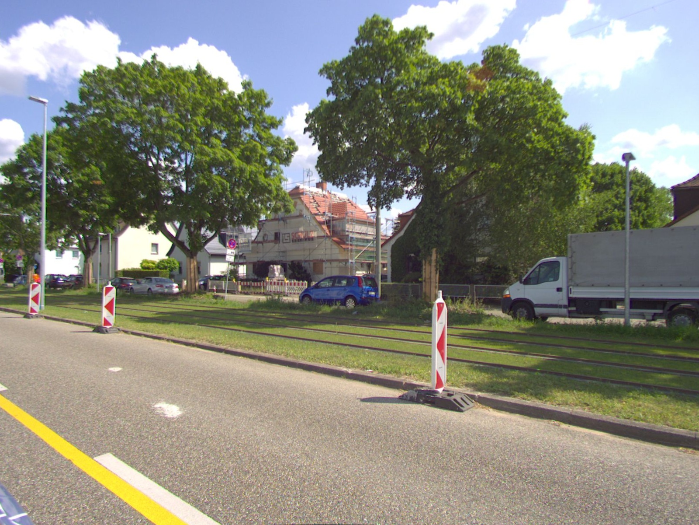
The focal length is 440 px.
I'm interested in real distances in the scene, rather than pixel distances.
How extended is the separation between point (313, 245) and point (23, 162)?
79.1 feet

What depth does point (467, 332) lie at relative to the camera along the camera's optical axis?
39.4 feet

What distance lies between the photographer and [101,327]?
11861 millimetres

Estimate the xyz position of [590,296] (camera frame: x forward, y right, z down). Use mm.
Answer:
(13188, 7076, 963)

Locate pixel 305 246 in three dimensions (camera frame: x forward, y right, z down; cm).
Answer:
(3833, -393, -137)

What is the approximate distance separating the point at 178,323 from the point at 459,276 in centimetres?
1682

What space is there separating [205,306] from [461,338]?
1481 cm

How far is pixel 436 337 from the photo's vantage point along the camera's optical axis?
1090cm

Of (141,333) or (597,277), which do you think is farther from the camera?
(597,277)

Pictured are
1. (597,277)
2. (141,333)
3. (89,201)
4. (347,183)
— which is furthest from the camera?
(89,201)

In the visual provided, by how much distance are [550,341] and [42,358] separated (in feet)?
34.1

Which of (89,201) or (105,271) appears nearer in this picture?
(89,201)

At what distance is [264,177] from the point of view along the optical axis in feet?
95.1

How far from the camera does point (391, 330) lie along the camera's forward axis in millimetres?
12134

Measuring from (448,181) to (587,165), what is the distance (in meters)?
5.79

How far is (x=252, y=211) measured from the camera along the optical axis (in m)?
32.8

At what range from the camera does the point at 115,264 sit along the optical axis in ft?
193

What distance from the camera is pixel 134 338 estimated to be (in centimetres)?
1019

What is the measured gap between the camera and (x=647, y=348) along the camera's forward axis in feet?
30.9

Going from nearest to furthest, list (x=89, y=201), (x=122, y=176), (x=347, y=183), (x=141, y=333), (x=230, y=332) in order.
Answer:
(x=141, y=333) → (x=230, y=332) → (x=347, y=183) → (x=122, y=176) → (x=89, y=201)

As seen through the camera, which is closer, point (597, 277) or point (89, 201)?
point (597, 277)

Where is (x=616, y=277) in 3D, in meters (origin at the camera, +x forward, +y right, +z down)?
(12.82, 7.60, 0.42)

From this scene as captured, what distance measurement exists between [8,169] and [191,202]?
22.9 metres
